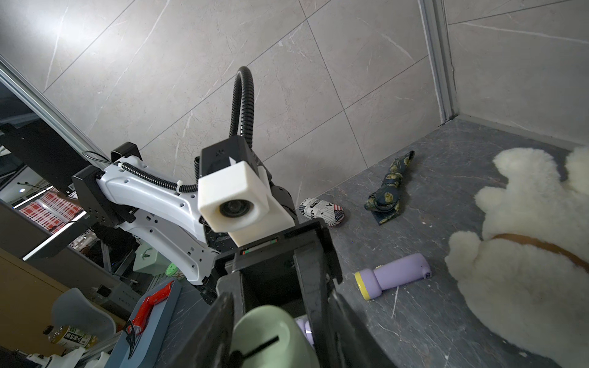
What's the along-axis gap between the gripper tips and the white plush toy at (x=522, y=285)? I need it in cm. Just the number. 8.9
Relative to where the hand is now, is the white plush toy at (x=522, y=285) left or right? right
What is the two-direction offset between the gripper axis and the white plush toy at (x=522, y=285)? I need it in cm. right: 24.9, down: 9.7
